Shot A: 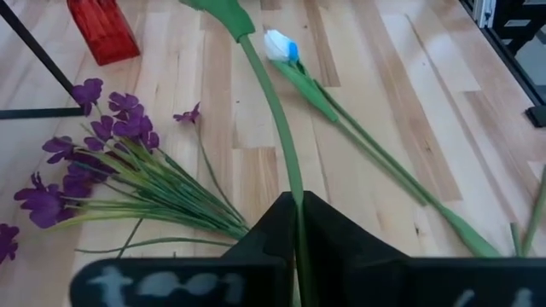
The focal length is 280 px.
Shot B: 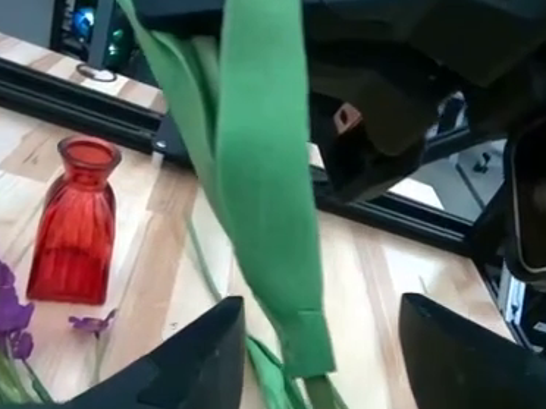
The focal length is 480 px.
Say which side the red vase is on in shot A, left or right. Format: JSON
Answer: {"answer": "left"}
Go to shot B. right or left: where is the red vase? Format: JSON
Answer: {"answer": "left"}
